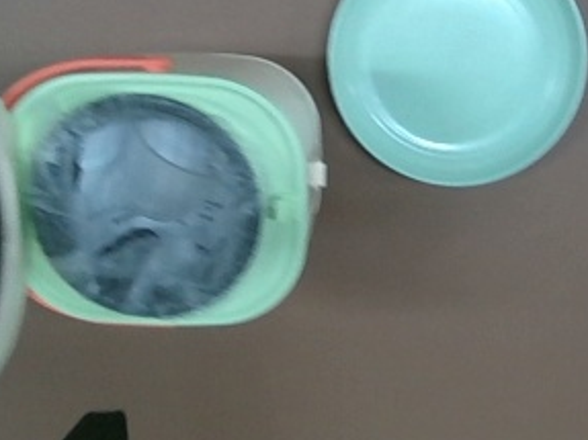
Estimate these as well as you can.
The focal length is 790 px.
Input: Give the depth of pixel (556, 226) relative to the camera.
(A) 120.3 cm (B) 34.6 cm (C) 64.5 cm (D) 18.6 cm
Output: C
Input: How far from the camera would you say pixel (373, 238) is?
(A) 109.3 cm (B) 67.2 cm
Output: B
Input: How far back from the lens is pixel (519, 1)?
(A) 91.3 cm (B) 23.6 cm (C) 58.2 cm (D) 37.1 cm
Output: C
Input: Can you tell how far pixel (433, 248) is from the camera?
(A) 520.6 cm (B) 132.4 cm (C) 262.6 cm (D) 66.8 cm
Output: D
